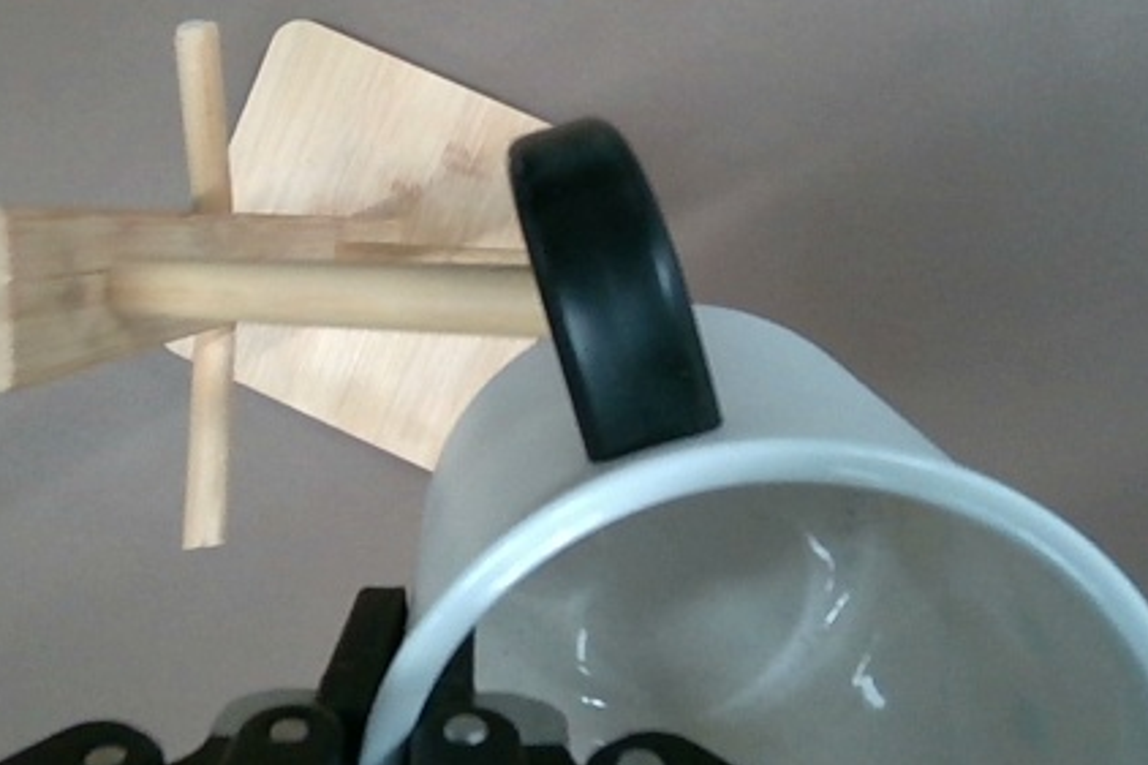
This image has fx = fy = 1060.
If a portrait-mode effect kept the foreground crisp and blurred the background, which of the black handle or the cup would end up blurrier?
The cup.

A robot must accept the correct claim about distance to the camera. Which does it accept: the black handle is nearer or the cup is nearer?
The black handle is nearer.

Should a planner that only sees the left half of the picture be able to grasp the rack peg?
Yes.

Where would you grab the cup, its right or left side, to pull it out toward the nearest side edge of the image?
Right.

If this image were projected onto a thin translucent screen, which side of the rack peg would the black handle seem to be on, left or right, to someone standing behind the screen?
Left.

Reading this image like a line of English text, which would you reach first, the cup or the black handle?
The black handle.

